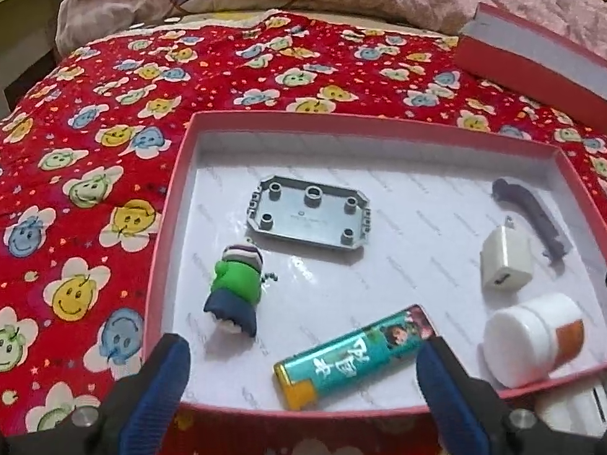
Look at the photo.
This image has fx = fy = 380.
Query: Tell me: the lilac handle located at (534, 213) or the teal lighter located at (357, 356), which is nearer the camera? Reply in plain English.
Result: Comparing how far the lilac handle located at (534, 213) and the teal lighter located at (357, 356) are from the camera, the nearer is the teal lighter.
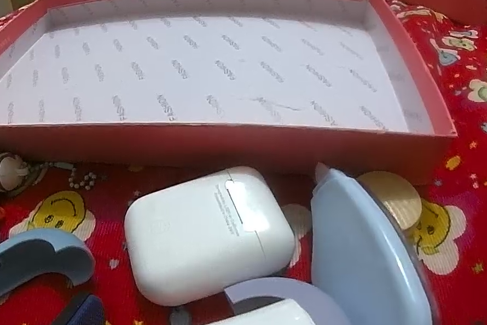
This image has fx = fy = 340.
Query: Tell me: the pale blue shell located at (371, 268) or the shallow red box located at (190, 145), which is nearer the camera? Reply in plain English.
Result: Comparing how far the pale blue shell located at (371, 268) and the shallow red box located at (190, 145) are from the camera, the nearer is the pale blue shell.
